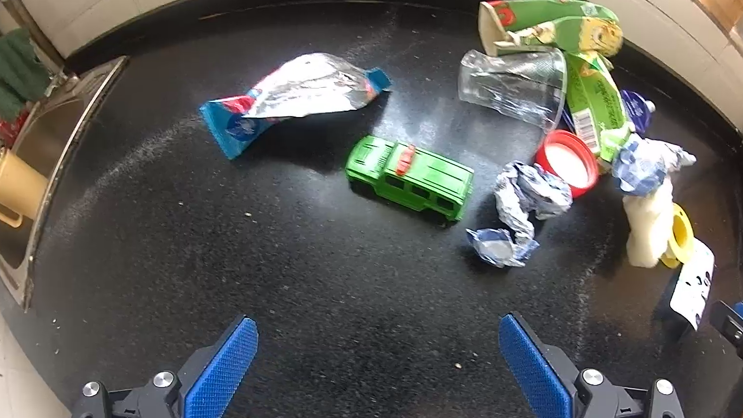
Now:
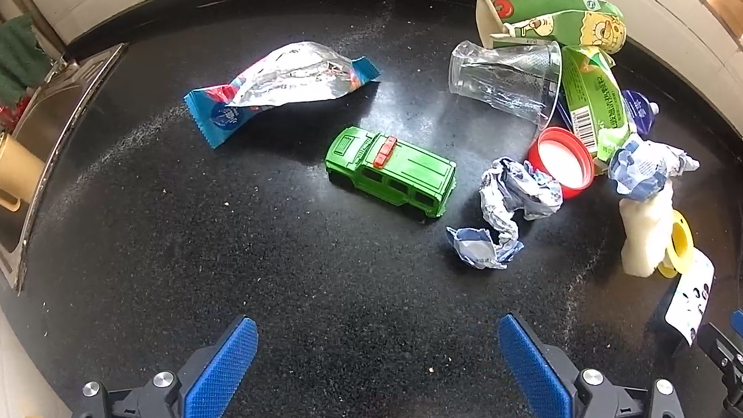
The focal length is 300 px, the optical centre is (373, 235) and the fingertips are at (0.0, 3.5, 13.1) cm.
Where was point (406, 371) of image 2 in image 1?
[435, 368]
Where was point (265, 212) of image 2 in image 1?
[288, 221]
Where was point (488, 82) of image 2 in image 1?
[497, 90]
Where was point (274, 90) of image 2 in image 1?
[288, 100]
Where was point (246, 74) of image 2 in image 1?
[261, 85]
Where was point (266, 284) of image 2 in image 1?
[293, 291]
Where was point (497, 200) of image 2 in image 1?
[513, 202]
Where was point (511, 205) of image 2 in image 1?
[525, 206]
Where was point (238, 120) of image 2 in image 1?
[255, 131]
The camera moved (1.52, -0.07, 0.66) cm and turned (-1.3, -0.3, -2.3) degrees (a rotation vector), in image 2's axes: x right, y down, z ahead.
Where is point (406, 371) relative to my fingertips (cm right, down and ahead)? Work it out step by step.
Match in image 1: (435, 368)
Lens distortion: too large to triangulate
Depth ~ 15.3 cm
Right of the camera ~ 1.8 cm
Down from the camera ~ 7.5 cm
Offset = (right, down, depth) - fingertips = (1.8, 7.5, 15.3) - (0.0, 3.5, 13.1) = (1.8, 4.0, 2.2) cm
Between the fingers? no
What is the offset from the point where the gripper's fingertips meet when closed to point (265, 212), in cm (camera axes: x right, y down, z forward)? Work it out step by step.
Match in image 1: (288, 221)
Lens distortion: too large to triangulate
Depth ~ 18.1 cm
Right of the camera ~ -6.8 cm
Down from the camera ~ -1.5 cm
Offset = (right, down, depth) - fingertips = (-6.8, -1.5, 18.1) - (0.0, 3.5, 13.1) = (-6.8, -5.0, 5.0) cm
Between the fingers? no
